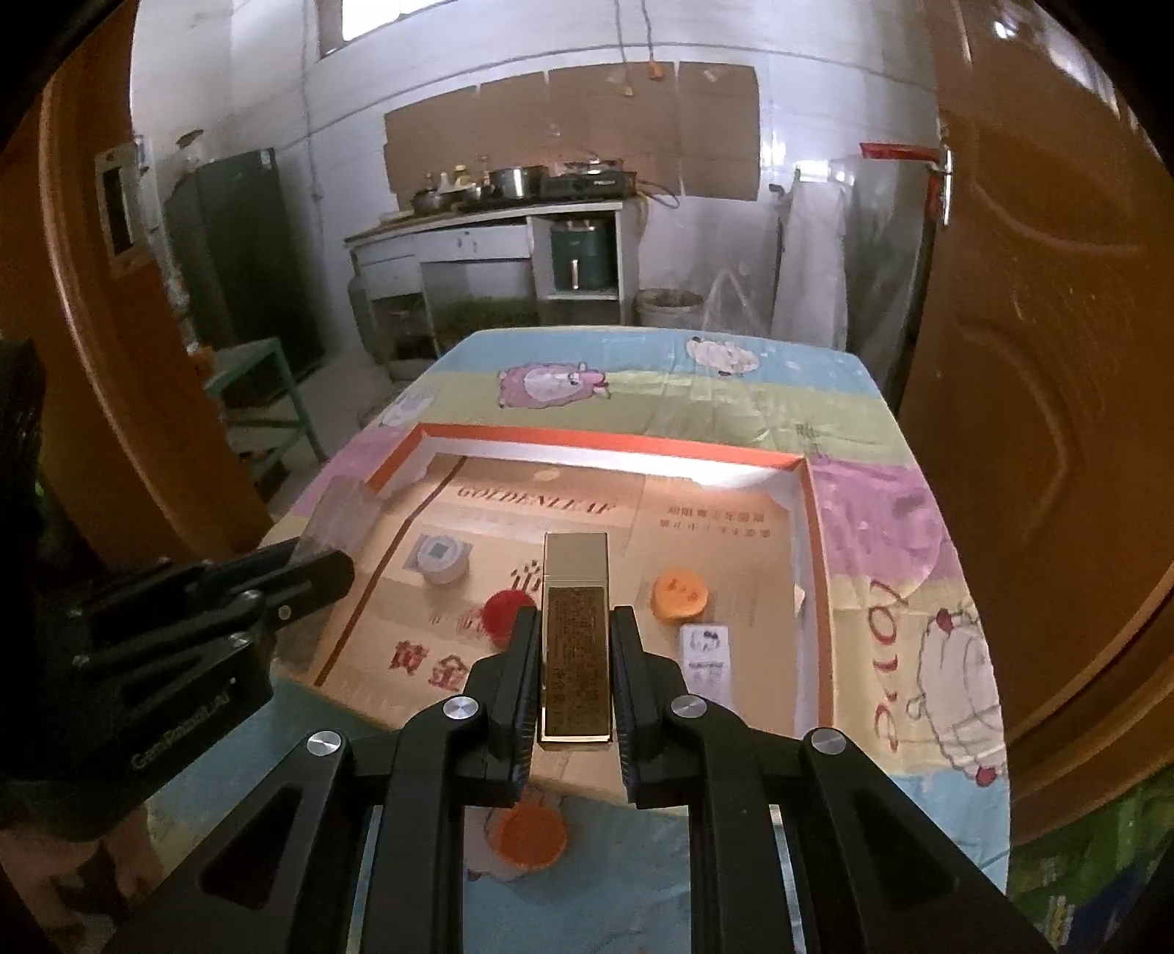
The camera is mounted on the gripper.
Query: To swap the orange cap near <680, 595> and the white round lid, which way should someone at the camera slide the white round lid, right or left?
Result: right
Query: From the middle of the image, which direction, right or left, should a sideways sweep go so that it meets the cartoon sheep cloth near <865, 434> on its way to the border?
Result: right
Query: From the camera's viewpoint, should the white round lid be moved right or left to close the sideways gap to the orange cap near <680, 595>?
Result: right
